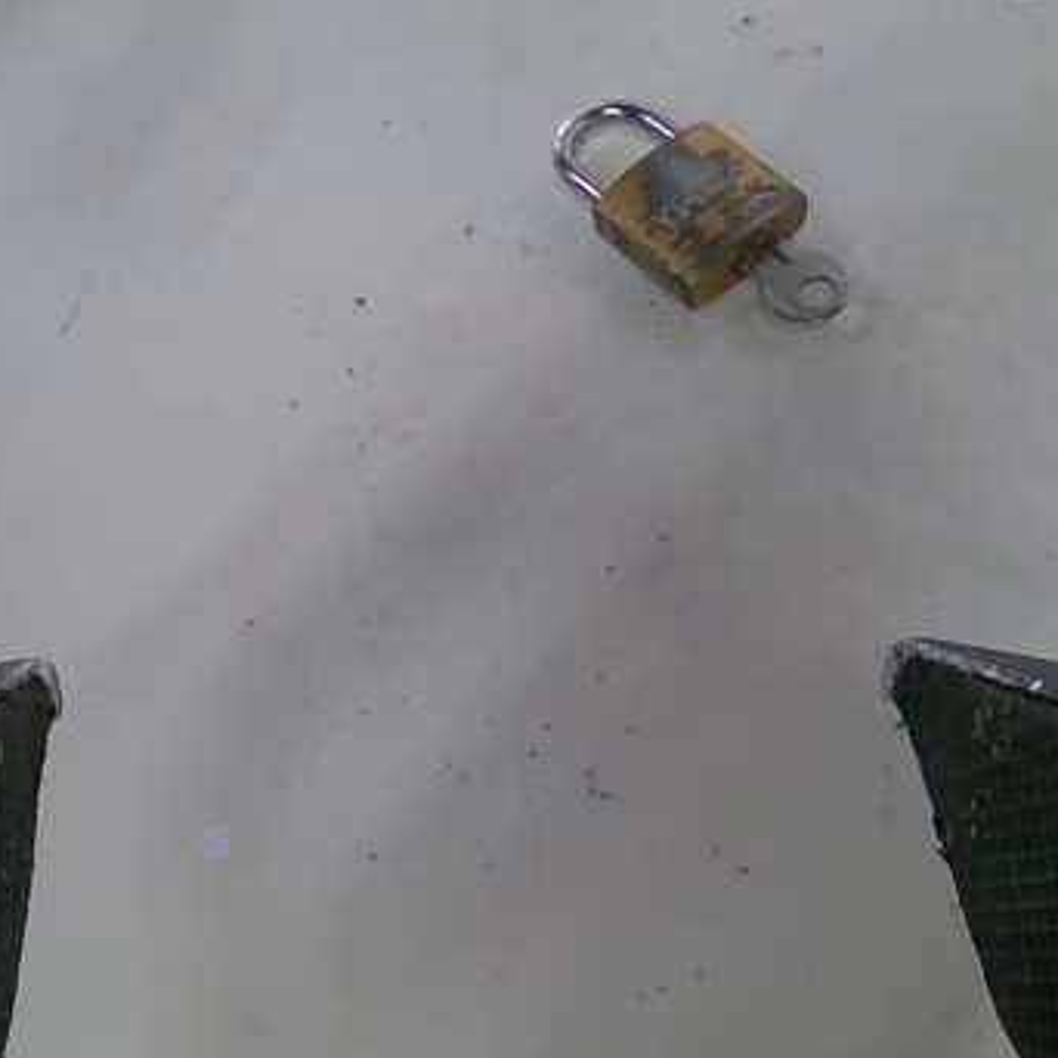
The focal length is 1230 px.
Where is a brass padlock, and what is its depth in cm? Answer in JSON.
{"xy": [697, 208], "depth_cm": 17.5}
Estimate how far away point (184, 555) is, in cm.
18.4
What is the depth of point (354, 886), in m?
0.153
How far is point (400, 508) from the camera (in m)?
0.177
